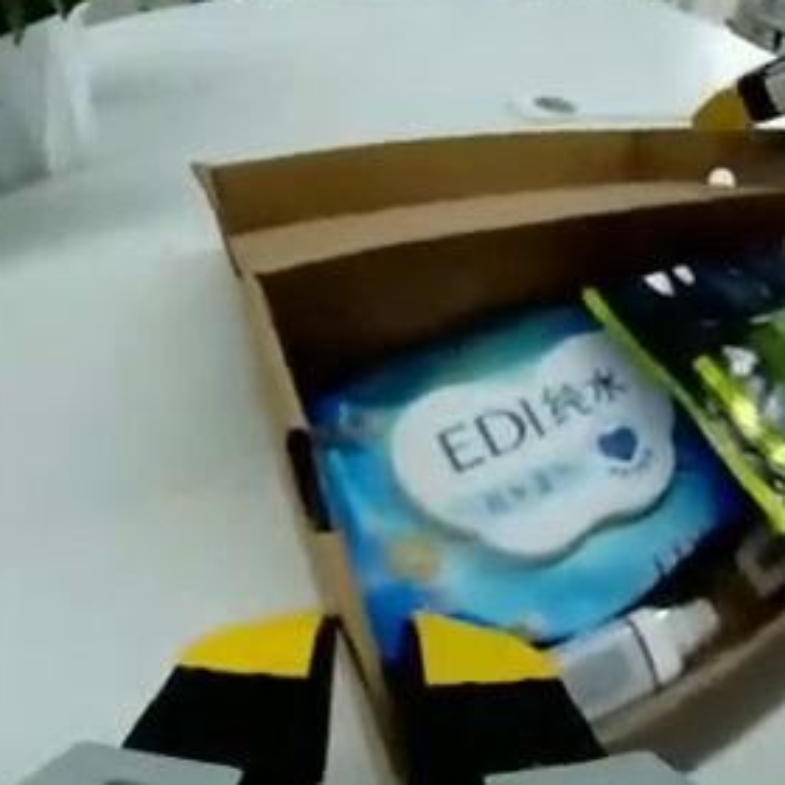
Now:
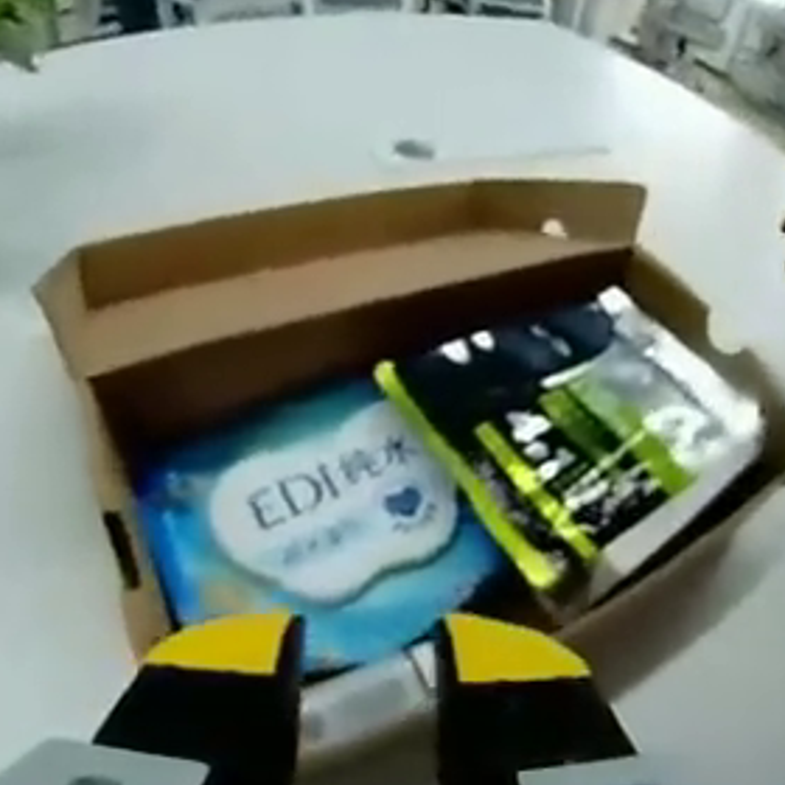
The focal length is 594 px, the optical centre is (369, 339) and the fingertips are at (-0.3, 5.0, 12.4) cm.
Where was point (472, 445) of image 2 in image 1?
[693, 379]
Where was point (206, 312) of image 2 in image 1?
[387, 224]
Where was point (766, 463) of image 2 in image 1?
out of view
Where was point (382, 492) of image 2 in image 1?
[595, 431]
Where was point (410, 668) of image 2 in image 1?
[626, 638]
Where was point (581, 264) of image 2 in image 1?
[770, 205]
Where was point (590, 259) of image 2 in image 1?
[778, 200]
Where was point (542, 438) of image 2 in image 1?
[760, 377]
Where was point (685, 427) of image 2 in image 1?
out of view
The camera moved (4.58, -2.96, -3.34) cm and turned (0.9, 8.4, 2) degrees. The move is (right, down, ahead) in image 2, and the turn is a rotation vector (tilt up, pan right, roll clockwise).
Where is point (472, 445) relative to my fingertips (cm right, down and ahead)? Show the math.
Same point in image 1: (693, 379)
Lens distortion: too large to triangulate
Depth: about 23.8 cm
Right of the camera = (x - centre x) * depth / focal length = (472 - 369) * 23.8 / 594 = 4.1 cm
Down from the camera = (y - centre y) * depth / focal length = (445 - 339) * 23.8 / 594 = 4.2 cm
Offset = (right, down, depth) - fingertips = (4.1, 4.2, 23.8) - (-0.3, 5.0, 12.4) = (4.4, -0.8, 11.4) cm
Between the fingers? no
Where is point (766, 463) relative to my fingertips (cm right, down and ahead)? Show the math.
Same point in image 1: out of view, so can't triangulate
Depth: about 24.6 cm
Right of the camera: about 20.0 cm
Down from the camera: about 6.3 cm
Offset = (right, down, depth) - fingertips = (20.0, 6.3, 24.6) - (-0.3, 5.0, 12.4) = (20.3, 1.3, 12.2) cm
Between the fingers? no
